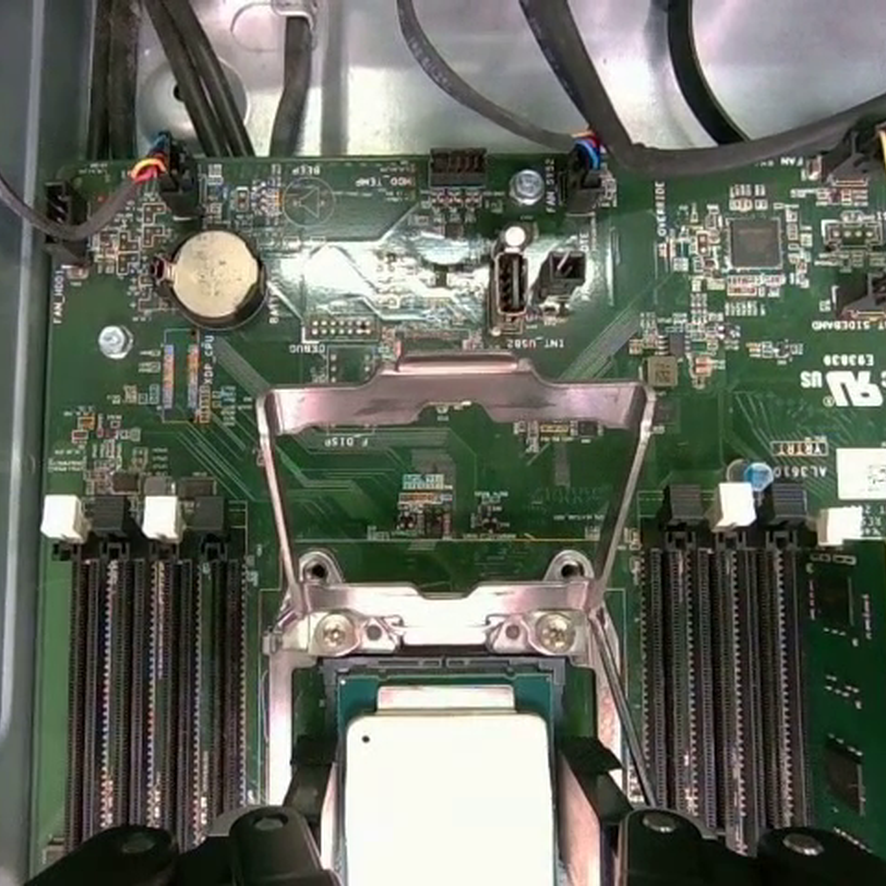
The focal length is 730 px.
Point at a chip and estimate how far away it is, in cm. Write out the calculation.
Pixel: (755, 239)
Opposite edges: (755, 218), (755, 268)
Span in pixels = 268 − 218 = 50 px
Actual span ≈ 1.2 cm
Distance = focal length × actual span / span in pixels = 730 × 1.2 / 50 = 17.5 cm
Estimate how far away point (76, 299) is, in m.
0.168
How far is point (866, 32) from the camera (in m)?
0.183
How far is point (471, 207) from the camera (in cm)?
16.8
